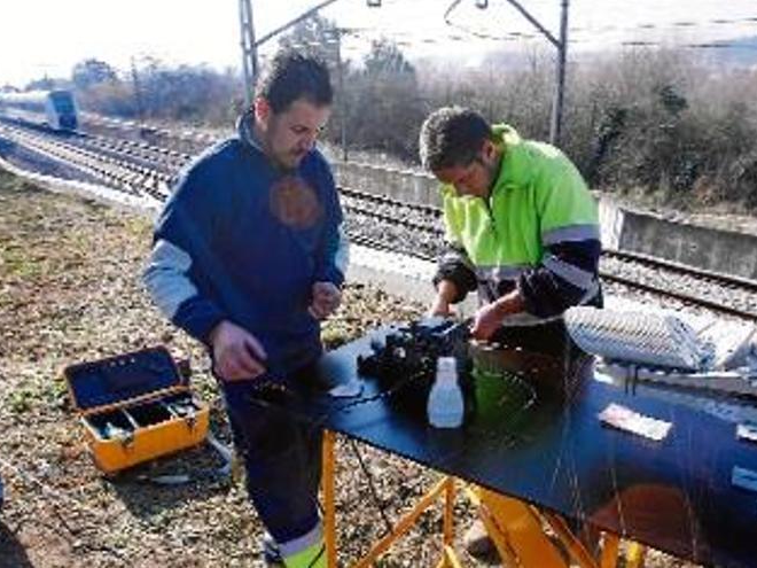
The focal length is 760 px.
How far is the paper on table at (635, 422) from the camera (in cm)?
231.8
